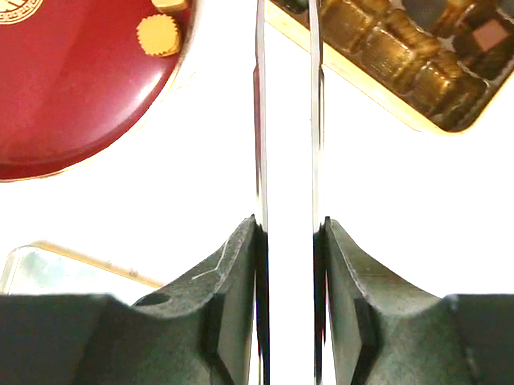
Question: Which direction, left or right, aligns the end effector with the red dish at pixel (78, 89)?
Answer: left

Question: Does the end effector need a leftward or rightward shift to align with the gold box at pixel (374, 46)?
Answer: right

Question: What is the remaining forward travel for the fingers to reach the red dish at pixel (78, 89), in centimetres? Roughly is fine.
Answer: 16

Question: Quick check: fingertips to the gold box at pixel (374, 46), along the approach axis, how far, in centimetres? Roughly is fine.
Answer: 18

